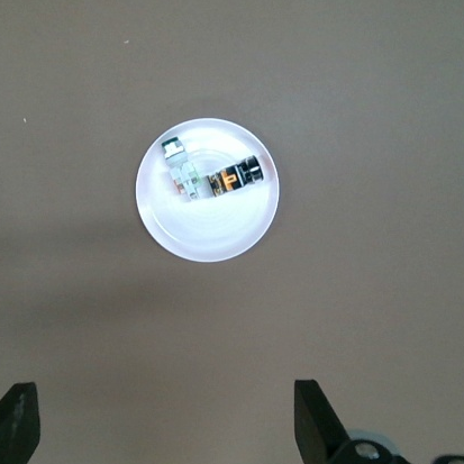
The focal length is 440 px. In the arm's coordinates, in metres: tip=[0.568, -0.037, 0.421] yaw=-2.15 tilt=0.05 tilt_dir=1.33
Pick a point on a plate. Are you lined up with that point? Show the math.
Plate: pixel (210, 228)
Where the gripper would land: (197, 234)
Gap right in the image ≈ 0.017 m
Gap up in the image ≈ 0.007 m
Image right, in the arm's axes = (cos(yaw), sin(yaw)) = (cos(-2.15), sin(-2.15)) = (-0.547, -0.837)
Image up, in the arm's axes = (-sin(yaw), cos(yaw)) = (0.837, -0.547)
Move = gap right × image right + gap up × image up = 0.017 × (-0.547, -0.837) + 0.007 × (0.837, -0.547) = (-0.003, -0.018) m
Target = tip + move = (0.568, -0.037) + (-0.003, -0.018) = (0.565, -0.055) m
Length of the move = √((-0.003)² + (-0.018)²) = 0.018 m
Lined up (within 0.02 m)? 0.018 < 0.02, so yes
